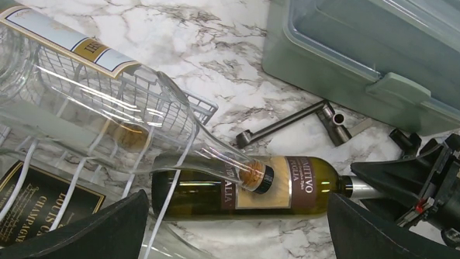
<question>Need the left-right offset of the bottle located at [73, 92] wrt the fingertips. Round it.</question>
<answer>12 centimetres left</answer>
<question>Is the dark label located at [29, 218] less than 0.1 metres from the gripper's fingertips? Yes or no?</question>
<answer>No</answer>
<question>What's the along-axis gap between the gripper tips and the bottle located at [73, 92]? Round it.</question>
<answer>10 centimetres</answer>
